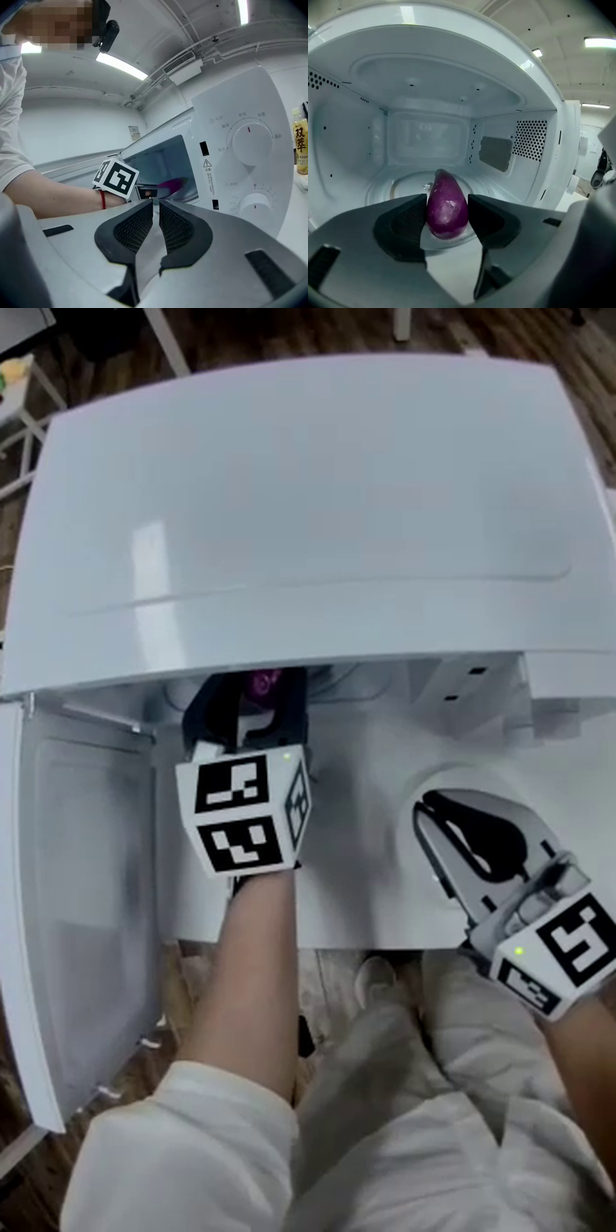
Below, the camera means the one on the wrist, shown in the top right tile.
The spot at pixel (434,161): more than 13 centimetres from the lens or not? yep
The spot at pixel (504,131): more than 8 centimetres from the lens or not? yep
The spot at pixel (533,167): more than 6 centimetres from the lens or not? yep
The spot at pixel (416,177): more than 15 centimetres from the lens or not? yep
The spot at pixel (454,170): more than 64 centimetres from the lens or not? nope
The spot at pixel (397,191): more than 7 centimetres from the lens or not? yep
